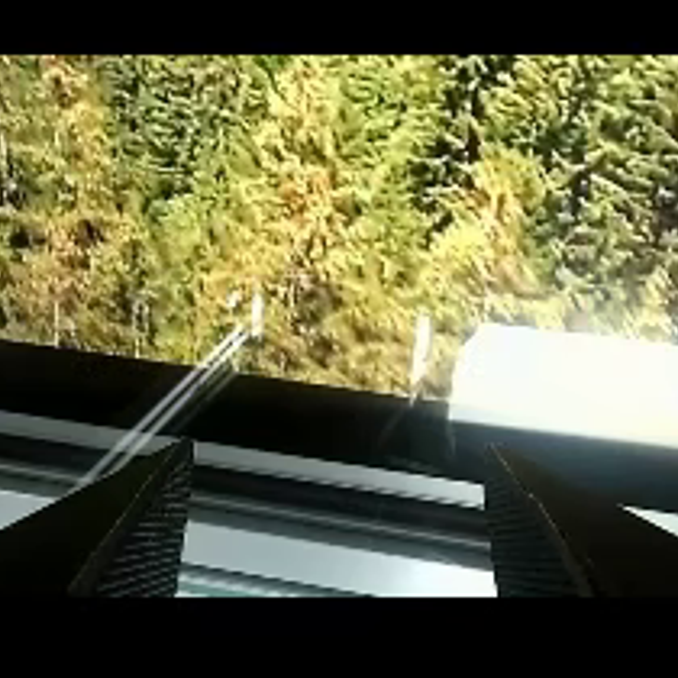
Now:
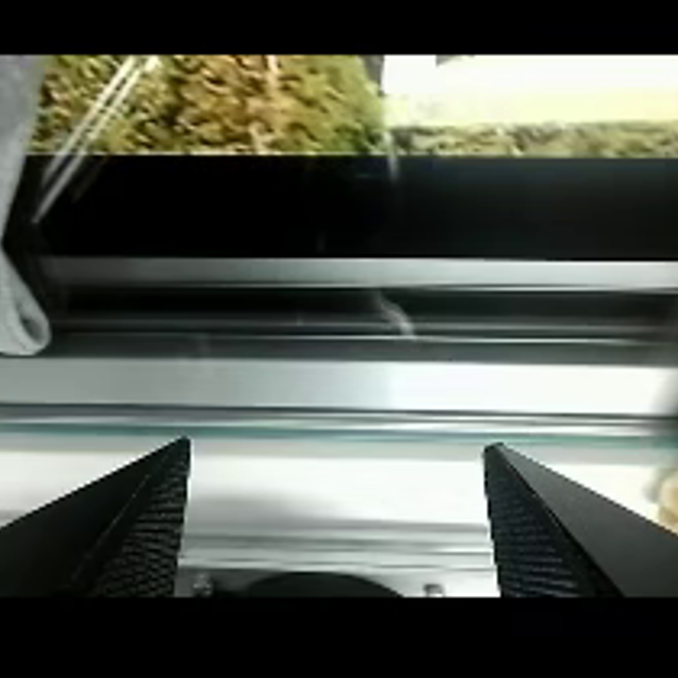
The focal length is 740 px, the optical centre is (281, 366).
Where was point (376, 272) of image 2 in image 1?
[446, 494]
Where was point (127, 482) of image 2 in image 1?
on the gripper
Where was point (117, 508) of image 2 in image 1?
on the gripper
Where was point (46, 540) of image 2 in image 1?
on the gripper
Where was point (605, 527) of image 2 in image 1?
on the gripper
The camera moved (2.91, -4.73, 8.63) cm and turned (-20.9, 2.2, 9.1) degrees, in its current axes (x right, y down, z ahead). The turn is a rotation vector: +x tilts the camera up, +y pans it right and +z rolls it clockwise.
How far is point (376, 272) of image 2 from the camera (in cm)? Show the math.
Match in image 1: (446, 494)
Lens distortion: small
Without the rotation = (446, 494) rotated by (20.9, -2.2, -9.1) degrees = (414, 196)
Parallax in y = 196 − 272 = -76 px
Pixels from centre = 196 − 366 = -170 px
Depth = (focal length × move down − pixels from centre × move ahead) / parallax = (740 × (-4.73) − (-170) × 8.63) / (-76) = (-3500.2 − (-1467.1)) / (-76) = -2033.1 / (-76) = 26.8 cm
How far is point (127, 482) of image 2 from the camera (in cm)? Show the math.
Match in image 1: it moves with the camera, so can't triangulate
Depth ≈ 14.5 cm
